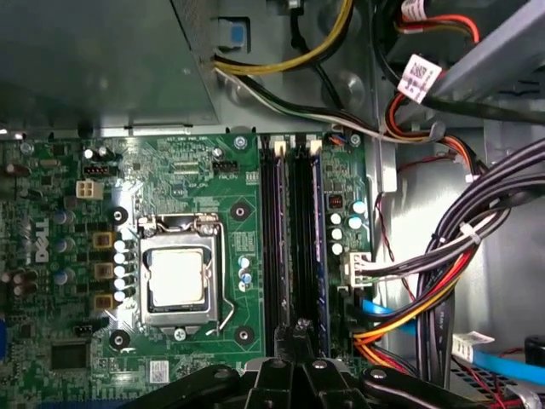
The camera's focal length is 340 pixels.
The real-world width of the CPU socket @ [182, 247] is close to 49 mm.
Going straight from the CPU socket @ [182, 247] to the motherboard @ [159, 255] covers 14 mm.
